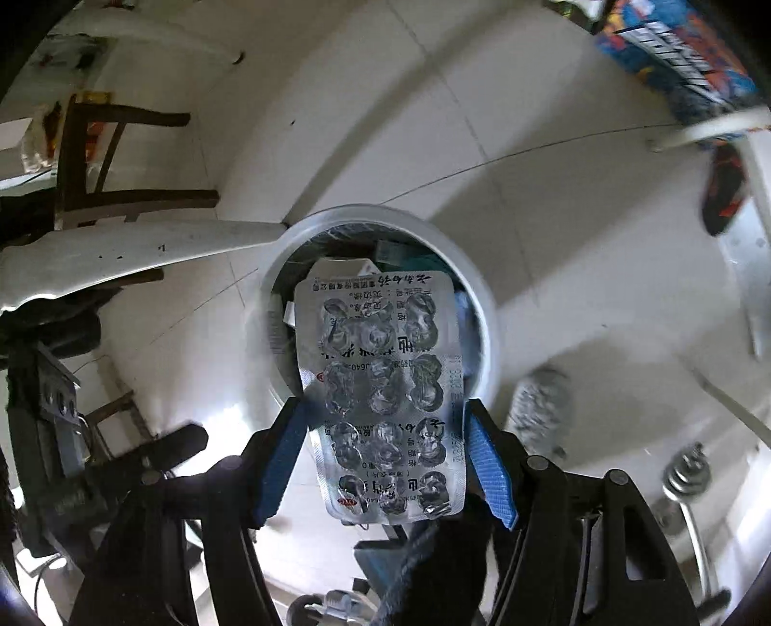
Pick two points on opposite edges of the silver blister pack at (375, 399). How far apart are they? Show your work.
Actual size ≈ 6.1 cm
Opposite edges: (313, 404), (462, 393)
Size in the image = sqrt((462 - 313)^2 + (404 - 393)^2) = 149 px
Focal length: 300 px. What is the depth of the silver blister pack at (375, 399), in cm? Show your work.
Depth = focal length * actual size / size in the image = 300 * 6.1 / 149 = 12.3 cm
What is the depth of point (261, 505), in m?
0.07
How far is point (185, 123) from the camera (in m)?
0.58
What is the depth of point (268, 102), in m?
0.49
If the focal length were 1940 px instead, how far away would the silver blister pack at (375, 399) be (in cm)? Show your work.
Depth = focal length * actual size / size in the image = 1940 * 6.1 / 149 = 79.4 cm
